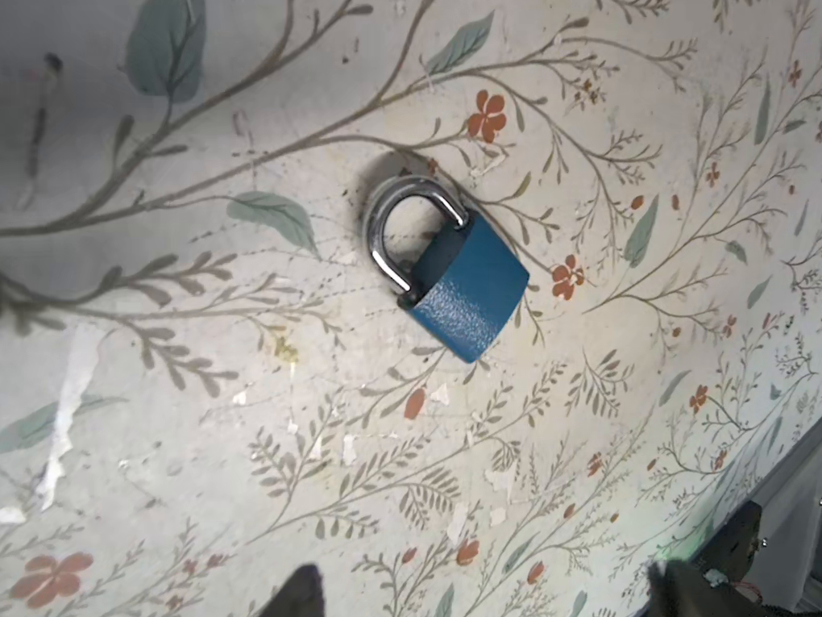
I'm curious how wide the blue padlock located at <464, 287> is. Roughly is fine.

36 mm

